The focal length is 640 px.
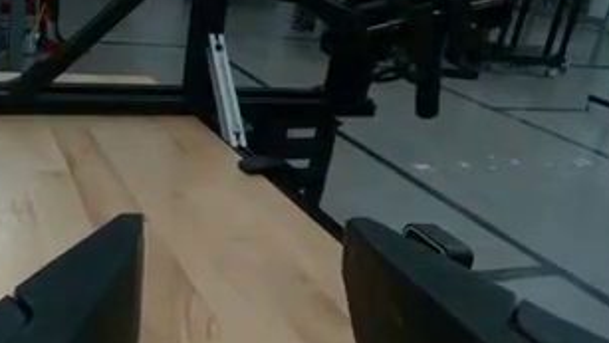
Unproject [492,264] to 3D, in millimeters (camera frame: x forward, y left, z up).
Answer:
(2574, -691, -346)

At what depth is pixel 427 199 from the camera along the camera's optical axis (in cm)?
303.3

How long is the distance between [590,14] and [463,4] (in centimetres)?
572.5

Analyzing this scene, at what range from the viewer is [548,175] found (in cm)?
366.7

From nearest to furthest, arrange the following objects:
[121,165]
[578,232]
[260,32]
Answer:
[121,165]
[578,232]
[260,32]

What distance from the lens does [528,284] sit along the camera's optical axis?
2497 millimetres

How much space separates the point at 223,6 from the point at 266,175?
0.766 feet

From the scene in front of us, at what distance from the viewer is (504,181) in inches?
136.72

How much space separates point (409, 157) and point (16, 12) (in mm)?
2100

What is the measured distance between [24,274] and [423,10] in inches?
21.29

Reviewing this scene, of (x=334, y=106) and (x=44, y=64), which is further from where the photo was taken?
(x=334, y=106)

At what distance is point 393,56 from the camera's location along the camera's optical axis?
2.766 ft

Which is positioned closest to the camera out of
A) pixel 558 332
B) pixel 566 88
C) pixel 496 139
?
pixel 558 332

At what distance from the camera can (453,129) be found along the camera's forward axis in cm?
415.0

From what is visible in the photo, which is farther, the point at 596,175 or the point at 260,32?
the point at 260,32

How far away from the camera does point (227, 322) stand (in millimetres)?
428

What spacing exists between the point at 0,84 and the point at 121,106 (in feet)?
0.48

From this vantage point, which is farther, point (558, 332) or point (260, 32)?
point (260, 32)

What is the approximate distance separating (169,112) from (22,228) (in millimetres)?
355

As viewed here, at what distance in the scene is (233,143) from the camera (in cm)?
73.7

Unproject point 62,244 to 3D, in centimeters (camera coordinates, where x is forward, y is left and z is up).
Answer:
(46.6, 18.2, -5.6)

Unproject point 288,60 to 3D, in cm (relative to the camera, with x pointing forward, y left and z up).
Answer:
(441.1, 12.0, 76.2)

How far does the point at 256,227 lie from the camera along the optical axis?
56.3cm
